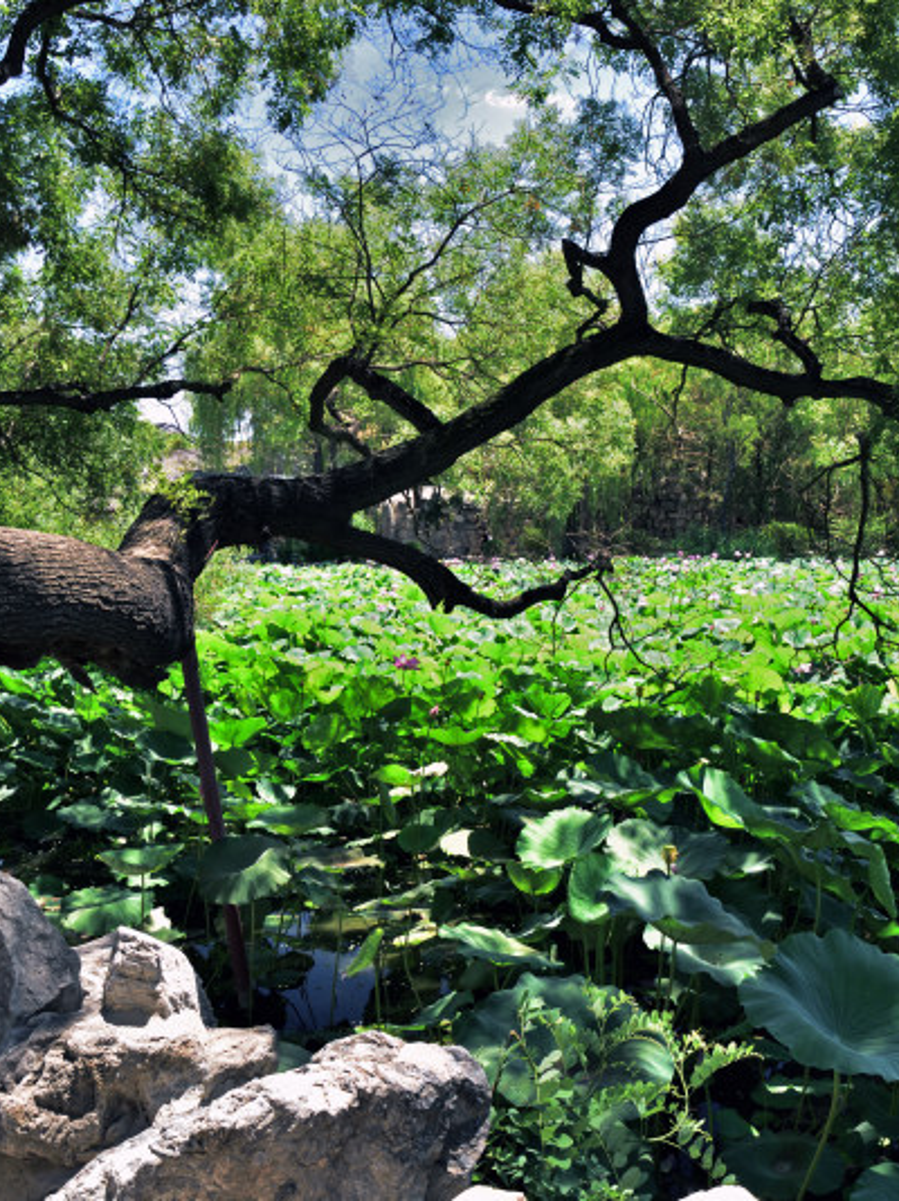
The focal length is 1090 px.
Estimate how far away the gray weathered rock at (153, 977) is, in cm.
194.3
